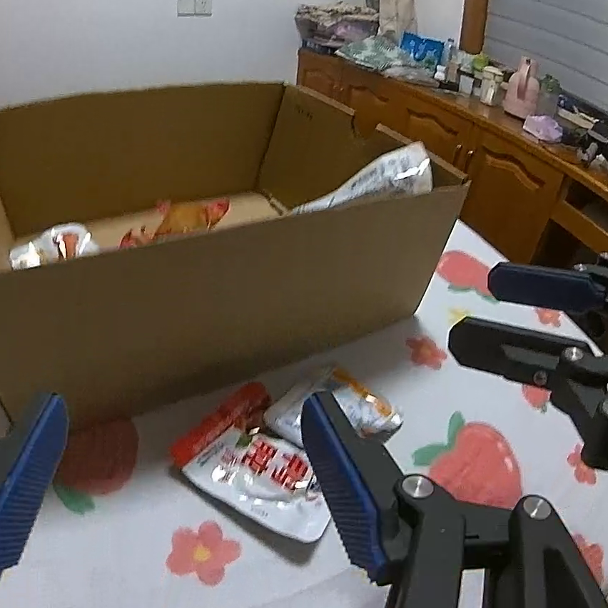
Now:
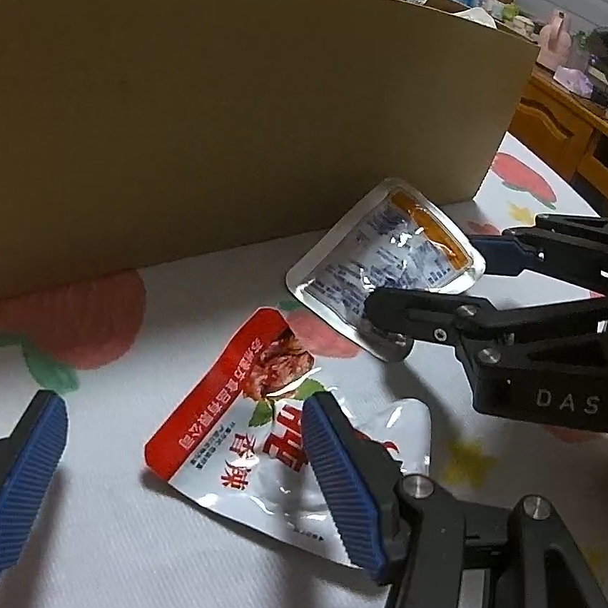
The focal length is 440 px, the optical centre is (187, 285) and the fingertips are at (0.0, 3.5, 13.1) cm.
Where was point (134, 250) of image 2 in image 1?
[131, 399]
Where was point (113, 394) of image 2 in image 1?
[120, 512]
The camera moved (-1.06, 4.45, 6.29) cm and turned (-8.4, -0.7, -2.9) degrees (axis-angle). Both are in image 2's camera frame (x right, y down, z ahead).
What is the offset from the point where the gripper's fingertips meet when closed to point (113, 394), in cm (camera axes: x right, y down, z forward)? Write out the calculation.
Same point in image 1: (120, 512)
Lens distortion: too large to triangulate
Depth by eye ≈ 15.1 cm
Right of the camera ≈ -2.6 cm
Down from the camera ≈ 3.9 cm
Offset = (right, down, depth) − fingertips = (-2.6, 3.9, 15.1) − (0.0, 3.5, 13.1) = (-2.6, 0.4, 2.0) cm
Between the fingers? no
